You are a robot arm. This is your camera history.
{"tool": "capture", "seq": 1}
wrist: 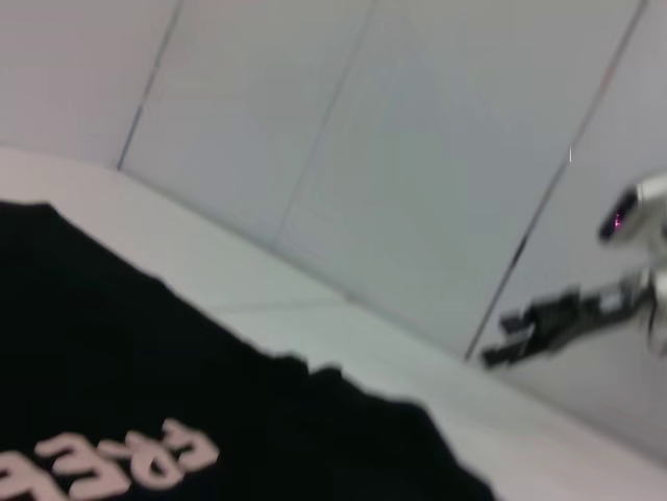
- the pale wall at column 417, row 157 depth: 96.9 centimeters
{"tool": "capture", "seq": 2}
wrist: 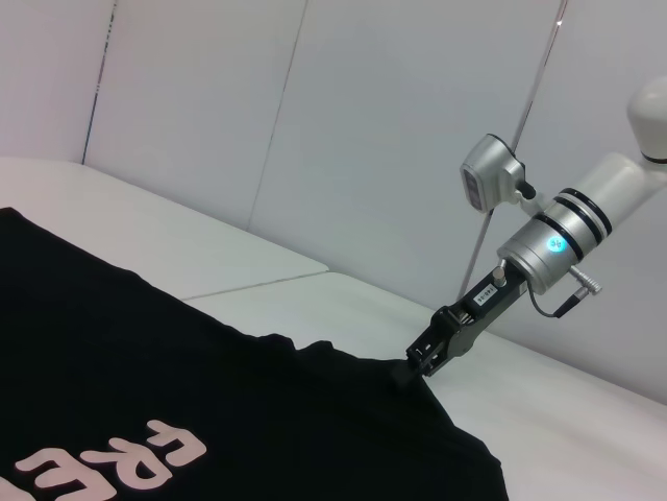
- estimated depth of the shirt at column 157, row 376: 48.7 centimeters
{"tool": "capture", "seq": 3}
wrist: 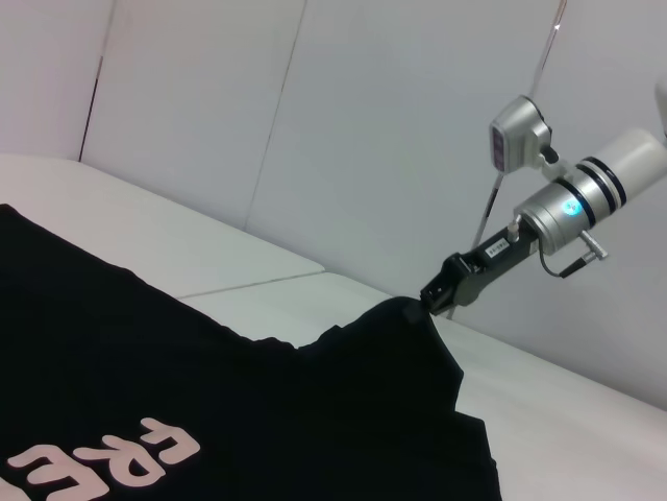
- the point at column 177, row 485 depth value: 36.9 centimeters
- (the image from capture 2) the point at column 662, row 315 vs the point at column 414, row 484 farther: the point at column 662, row 315
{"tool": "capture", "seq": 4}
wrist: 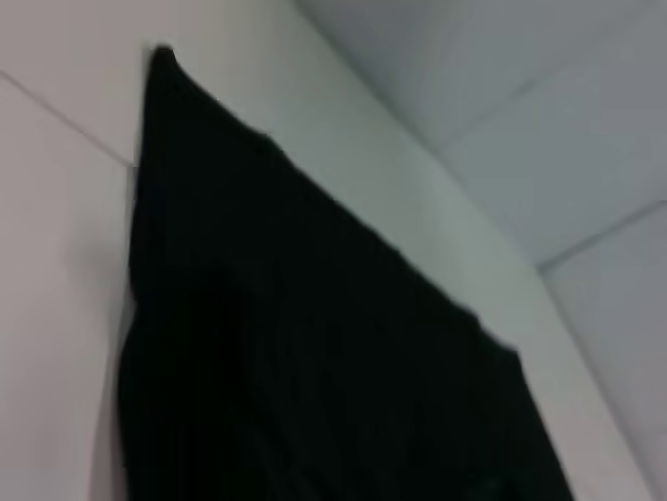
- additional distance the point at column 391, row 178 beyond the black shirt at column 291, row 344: 40.3 centimeters
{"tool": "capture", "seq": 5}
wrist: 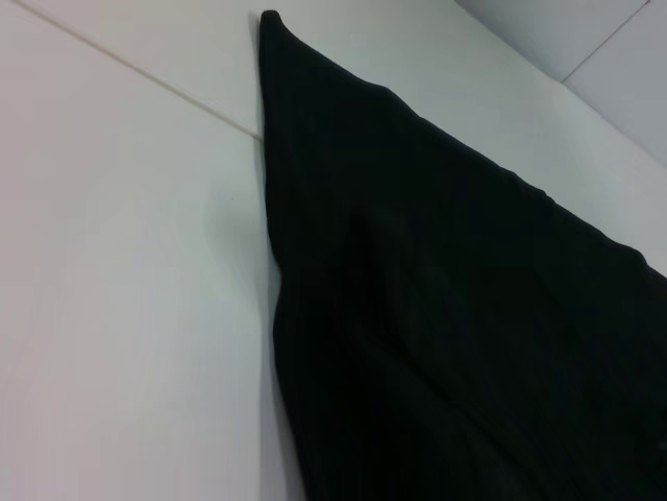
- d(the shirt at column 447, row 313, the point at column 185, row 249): 14.1 centimeters
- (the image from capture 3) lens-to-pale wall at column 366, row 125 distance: 96.4 centimeters
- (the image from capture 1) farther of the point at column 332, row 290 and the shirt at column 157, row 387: the point at column 332, row 290
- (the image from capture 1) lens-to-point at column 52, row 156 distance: 110.6 centimeters
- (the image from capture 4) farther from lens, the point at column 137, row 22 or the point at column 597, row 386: the point at column 597, row 386
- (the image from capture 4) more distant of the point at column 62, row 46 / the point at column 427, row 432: the point at column 427, row 432
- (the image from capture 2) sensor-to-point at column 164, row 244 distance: 85.9 centimeters
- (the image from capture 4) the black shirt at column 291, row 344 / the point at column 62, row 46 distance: 20.0 centimeters
